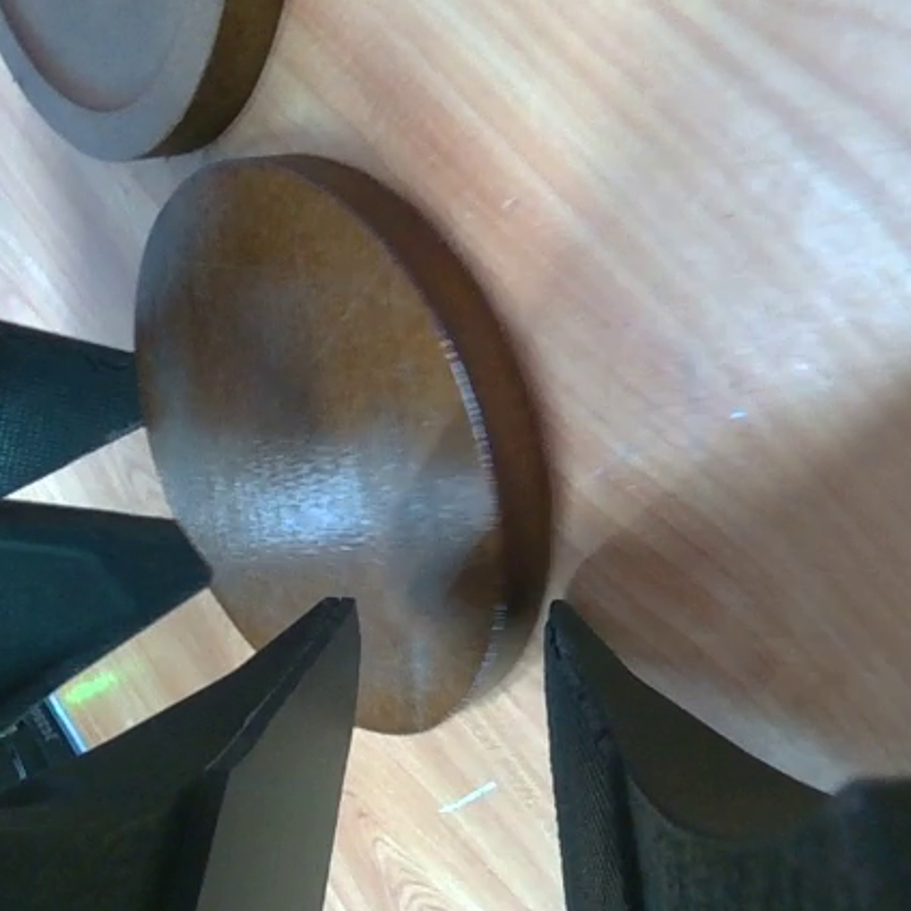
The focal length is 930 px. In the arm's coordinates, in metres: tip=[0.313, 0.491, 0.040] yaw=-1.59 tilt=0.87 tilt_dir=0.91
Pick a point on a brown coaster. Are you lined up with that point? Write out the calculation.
Brown coaster: pixel (334, 394)
Where the gripper would land if lowered vertically: (452, 613)
Offset right in the image ≈ -0.026 m
Offset up in the image ≈ 0.032 m
Image right, in the arm's axes = (cos(yaw), sin(yaw)) = (cos(-1.59), sin(-1.59)) = (-0.019, -1.000)
Image up, in the arm's axes = (-sin(yaw), cos(yaw)) = (1.000, -0.019)
Move = offset right × image right + offset up × image up = -0.026 × (-0.019, -1.000) + 0.032 × (1.000, -0.019) = (0.032, 0.025) m
New position = tip + move = (0.313, 0.491) + (0.032, 0.025) = (0.345, 0.516) m
Length of the move = √(0.032² + 0.025²) = 0.041 m
Lined up (within 0.02 m)? 0.041 ≥ 0.02, so no
